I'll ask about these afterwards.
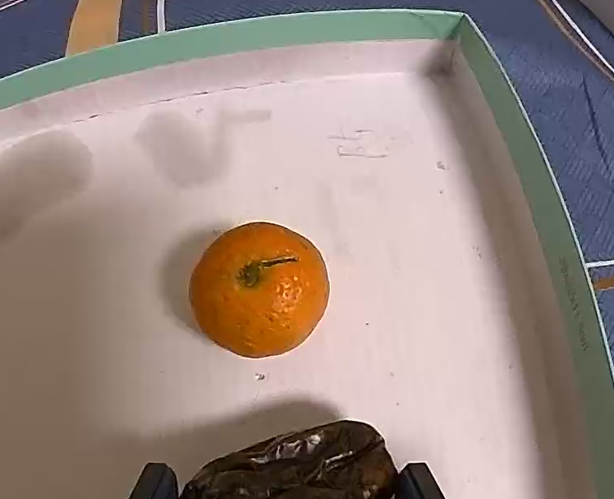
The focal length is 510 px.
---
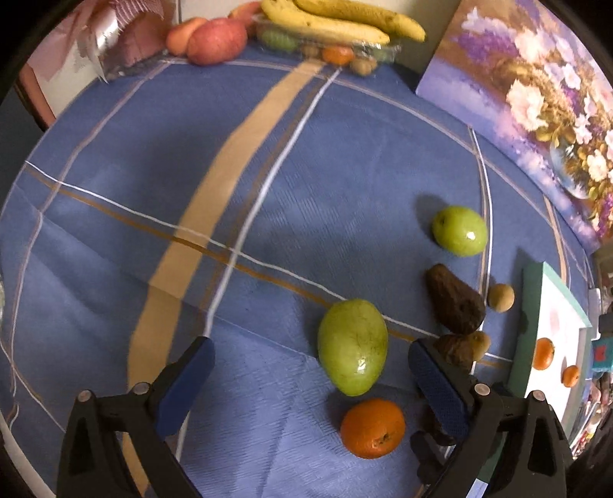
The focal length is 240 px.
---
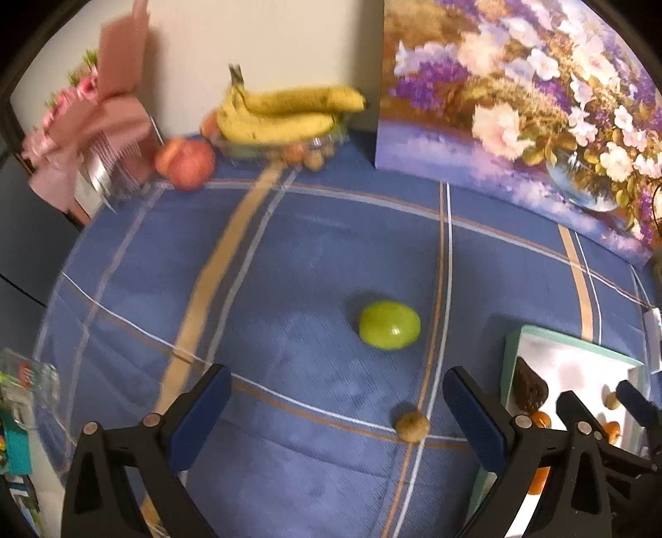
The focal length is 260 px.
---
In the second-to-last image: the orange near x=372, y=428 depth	10 cm.
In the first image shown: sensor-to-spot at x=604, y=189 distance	17 cm.
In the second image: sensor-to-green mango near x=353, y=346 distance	11 cm.
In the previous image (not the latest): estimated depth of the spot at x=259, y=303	13 cm.
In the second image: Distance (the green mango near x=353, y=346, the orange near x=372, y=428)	5 cm.
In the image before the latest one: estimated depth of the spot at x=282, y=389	12 cm.
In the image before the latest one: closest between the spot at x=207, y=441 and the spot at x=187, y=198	The spot at x=207, y=441.
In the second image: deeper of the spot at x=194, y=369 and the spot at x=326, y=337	The spot at x=326, y=337.
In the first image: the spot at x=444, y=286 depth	15 cm.
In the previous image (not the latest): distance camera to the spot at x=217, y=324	13 cm.
